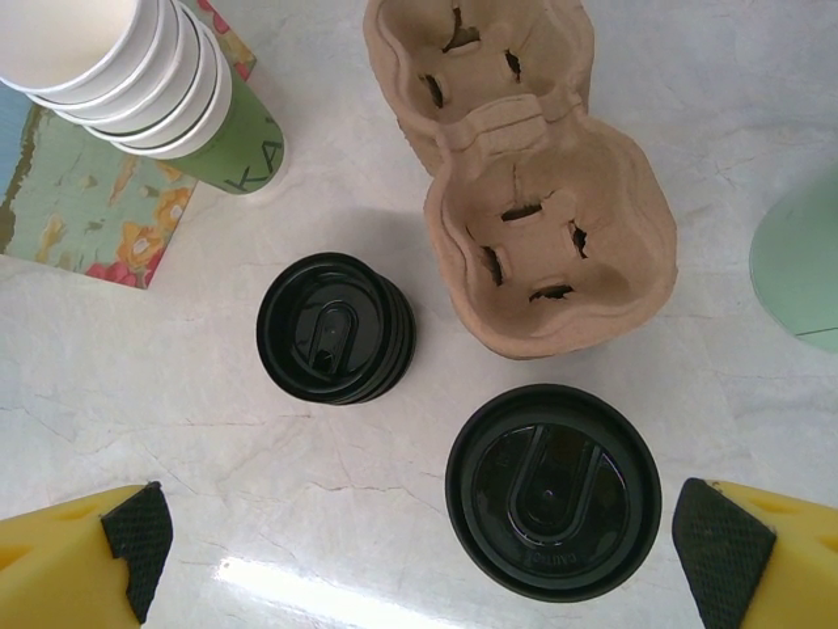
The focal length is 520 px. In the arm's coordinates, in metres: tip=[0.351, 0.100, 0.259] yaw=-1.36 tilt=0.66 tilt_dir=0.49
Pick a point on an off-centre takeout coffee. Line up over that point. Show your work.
Off-centre takeout coffee: pixel (553, 488)
Going straight down, the gripper lands at: (483, 451)
Gap right in the image ≈ 0.028 m
Gap up in the image ≈ -0.014 m
Image right, in the arm's axes = (cos(yaw), sin(yaw)) = (cos(-1.36), sin(-1.36)) = (0.209, -0.978)
Image up, in the arm's axes = (-sin(yaw), cos(yaw)) = (0.978, 0.209)
Move = gap right × image right + gap up × image up = 0.028 × (0.209, -0.978) + (-0.014) × (0.978, 0.209) = (-0.008, -0.030) m
Goal = tip + move = (0.351, 0.100) + (-0.008, -0.030) = (0.343, 0.070) m
Distance to move = √((-0.008)² + (-0.030)²) = 0.031 m
Lined up before moving (within 0.02 m)? 0.031 ≥ 0.02, so no
